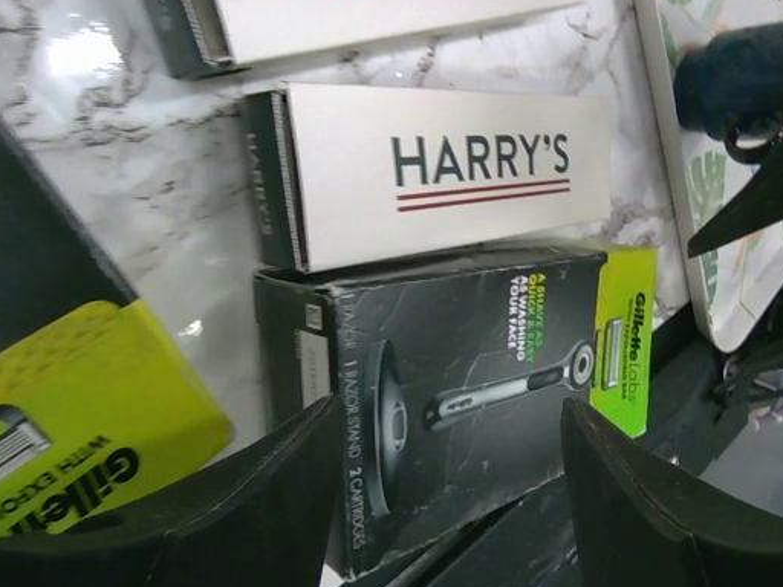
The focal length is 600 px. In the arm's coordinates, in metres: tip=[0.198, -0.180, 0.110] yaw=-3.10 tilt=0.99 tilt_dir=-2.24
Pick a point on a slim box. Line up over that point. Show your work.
Slim box: at (370, 173)
Going straight down, the gripper lands at: (354, 377)
Error right in the image ≈ 0.021 m
Error up in the image ≈ 0.061 m
Image right, in the arm's axes = (cos(yaw), sin(yaw)) = (cos(-3.10), sin(-3.10)) = (-0.999, -0.042)
Image up, in the arm's axes = (-sin(yaw), cos(yaw)) = (0.042, -0.999)
Move = error right * image right + error up * image up = 0.021 * (-0.999, -0.042) + 0.061 * (0.042, -0.999) = (-0.018, -0.062) m
Target = tip + move = (0.198, -0.180) + (-0.018, -0.062) = (0.180, -0.242) m
Distance to move = sqrt((-0.018)^2 + (-0.062)^2) = 0.065 m
Lined up before moving (within 0.02 m)? 0.065 >= 0.02, so no
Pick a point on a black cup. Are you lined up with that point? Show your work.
Black cup: at (744, 87)
Going straight down, the gripper lands at: (354, 377)
Error right in the image ≈ 0.257 m
Error up in the image ≈ 0.118 m
Image right, in the arm's axes = (cos(yaw), sin(yaw)) = (cos(-3.10), sin(-3.10)) = (-0.999, -0.042)
Image up, in the arm's axes = (-sin(yaw), cos(yaw)) = (0.042, -0.999)
Move = error right * image right + error up * image up = 0.257 * (-0.999, -0.042) + 0.118 * (0.042, -0.999) = (-0.252, -0.129) m
Target = tip + move = (0.198, -0.180) + (-0.252, -0.129) = (-0.054, -0.309) m
Distance to move = sqrt((-0.252)^2 + (-0.129)^2) = 0.283 m
Lined up (within 0.02 m)? 0.283 >= 0.02, so no
